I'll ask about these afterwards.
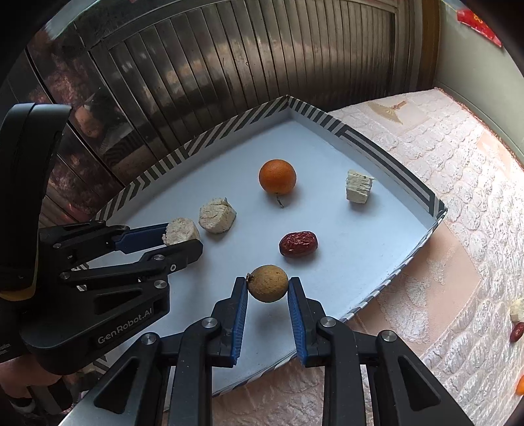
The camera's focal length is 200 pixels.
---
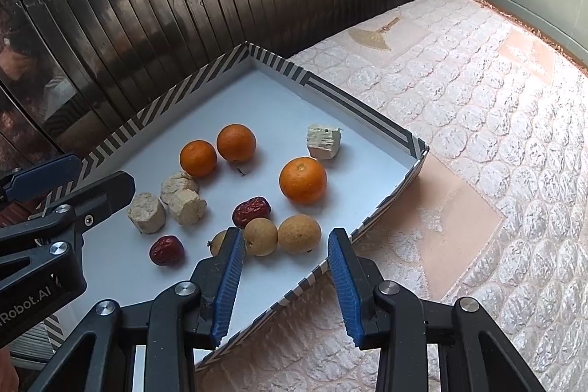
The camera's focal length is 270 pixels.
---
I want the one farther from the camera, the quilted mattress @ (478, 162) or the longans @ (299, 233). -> The quilted mattress
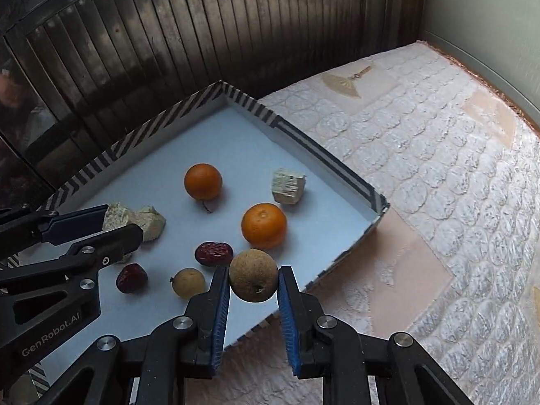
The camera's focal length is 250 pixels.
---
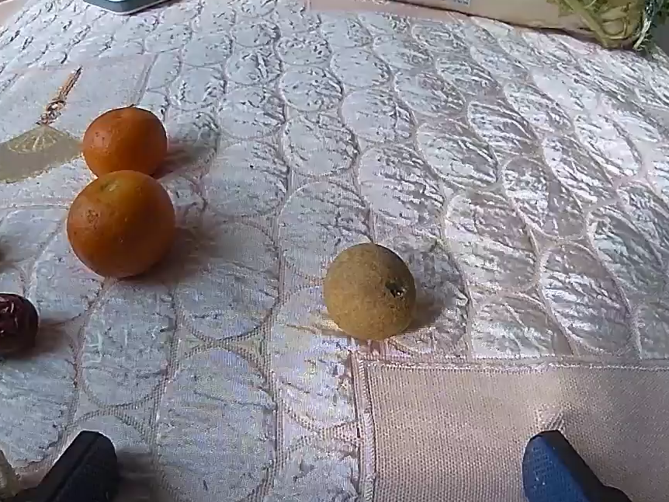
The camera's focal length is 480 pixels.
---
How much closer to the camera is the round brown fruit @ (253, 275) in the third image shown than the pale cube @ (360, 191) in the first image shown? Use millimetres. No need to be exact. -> 37 mm
